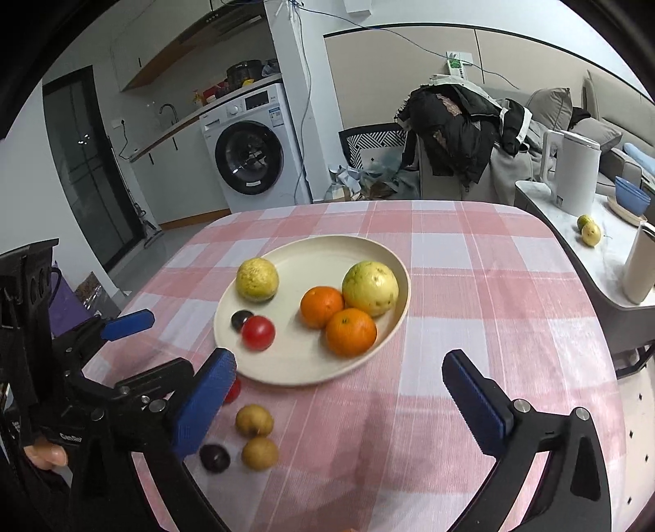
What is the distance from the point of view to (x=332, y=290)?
0.738 feet

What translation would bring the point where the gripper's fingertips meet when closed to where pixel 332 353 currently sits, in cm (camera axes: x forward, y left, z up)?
(8.1, 0.6, -2.5)

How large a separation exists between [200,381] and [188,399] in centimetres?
1.1

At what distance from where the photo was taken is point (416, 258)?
0.291m

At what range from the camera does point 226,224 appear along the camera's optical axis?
1.671 feet

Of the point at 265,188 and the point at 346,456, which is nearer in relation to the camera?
the point at 346,456

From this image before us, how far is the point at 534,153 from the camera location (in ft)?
2.444

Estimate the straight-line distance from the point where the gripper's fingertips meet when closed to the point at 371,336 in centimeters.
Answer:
6.7

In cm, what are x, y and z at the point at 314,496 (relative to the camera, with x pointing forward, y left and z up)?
(12.2, 1.6, -14.4)

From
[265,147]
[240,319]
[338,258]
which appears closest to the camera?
[240,319]

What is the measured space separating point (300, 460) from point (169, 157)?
230.7 cm

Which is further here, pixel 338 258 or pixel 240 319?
pixel 338 258

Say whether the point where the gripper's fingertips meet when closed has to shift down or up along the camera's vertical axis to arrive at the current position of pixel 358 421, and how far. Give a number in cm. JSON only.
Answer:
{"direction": "down", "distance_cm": 6.5}

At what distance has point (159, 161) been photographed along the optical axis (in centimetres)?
159.4

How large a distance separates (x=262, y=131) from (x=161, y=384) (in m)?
1.487

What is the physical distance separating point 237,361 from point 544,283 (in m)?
0.333

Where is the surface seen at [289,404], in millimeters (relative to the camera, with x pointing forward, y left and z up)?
(182, 40, -99)

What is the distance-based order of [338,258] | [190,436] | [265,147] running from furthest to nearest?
[265,147], [338,258], [190,436]

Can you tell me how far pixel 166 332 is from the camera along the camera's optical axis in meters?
0.277

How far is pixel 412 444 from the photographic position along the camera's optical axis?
0.141 metres

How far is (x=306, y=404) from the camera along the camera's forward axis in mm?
180

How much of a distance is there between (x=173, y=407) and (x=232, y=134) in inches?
64.62

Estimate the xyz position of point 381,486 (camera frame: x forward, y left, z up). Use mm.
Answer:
(121, -28, -134)

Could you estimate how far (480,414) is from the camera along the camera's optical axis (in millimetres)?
69

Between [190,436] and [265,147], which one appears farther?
[265,147]

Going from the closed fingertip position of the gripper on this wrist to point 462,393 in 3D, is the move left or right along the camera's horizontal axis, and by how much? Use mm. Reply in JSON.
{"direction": "right", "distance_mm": 49}

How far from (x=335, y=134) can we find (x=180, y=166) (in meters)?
1.285
